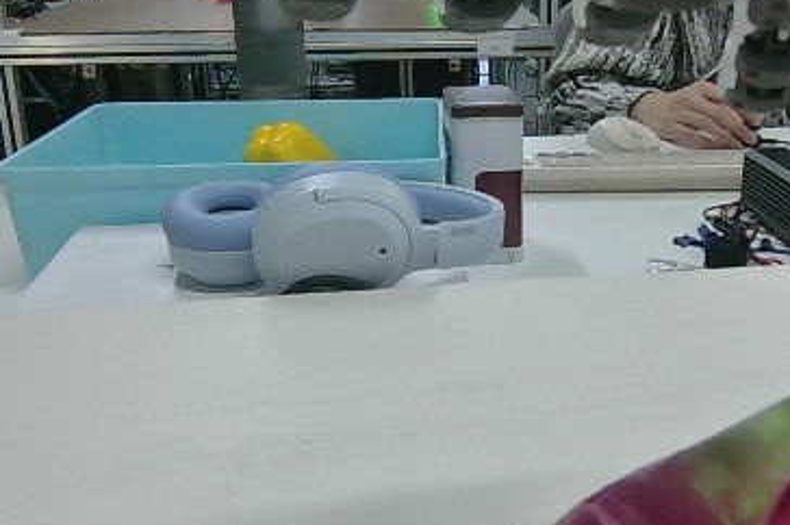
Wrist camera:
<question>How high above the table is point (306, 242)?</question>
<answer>around 2.8 centimeters</answer>
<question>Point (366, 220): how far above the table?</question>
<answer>around 3.9 centimeters</answer>
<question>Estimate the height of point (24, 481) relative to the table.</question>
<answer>around 0.0 centimeters</answer>
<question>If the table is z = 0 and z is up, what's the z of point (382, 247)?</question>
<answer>around 2.2 centimeters</answer>
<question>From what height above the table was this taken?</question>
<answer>around 20.8 centimeters</answer>
